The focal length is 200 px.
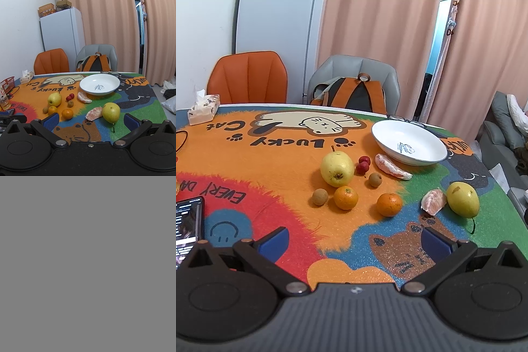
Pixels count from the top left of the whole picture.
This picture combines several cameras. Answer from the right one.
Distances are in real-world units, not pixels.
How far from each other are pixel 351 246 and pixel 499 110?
2333mm

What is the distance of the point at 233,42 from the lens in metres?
0.91

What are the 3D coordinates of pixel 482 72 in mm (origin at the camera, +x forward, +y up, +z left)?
(1503, 1041, -1293)

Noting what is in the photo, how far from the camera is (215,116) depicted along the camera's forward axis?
539 millimetres

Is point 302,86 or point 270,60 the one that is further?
point 302,86

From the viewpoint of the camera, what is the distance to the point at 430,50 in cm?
142.9

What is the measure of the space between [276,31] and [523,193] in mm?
1899

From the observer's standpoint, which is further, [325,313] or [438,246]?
[438,246]

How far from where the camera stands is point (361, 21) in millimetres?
1275

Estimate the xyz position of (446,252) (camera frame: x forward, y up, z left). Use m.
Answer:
(0.098, -0.043, -0.053)

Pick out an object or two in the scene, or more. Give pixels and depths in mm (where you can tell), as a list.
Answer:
- orange chair [248, 78]: 971 mm
- white plate [436, 158]
- backpack [355, 94]: 898 mm
- phone [184, 230]
- yellow pear [463, 199]: 330 mm
- tissue pack [203, 110]: 476 mm

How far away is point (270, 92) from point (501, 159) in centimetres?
204.6

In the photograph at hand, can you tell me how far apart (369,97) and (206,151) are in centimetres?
73.2

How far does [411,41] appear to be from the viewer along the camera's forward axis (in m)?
1.38

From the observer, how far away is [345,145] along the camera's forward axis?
1.627 ft

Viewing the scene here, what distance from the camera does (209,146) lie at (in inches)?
16.26

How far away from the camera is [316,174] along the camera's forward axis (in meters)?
0.39

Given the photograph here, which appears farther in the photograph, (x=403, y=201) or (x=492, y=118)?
(x=492, y=118)
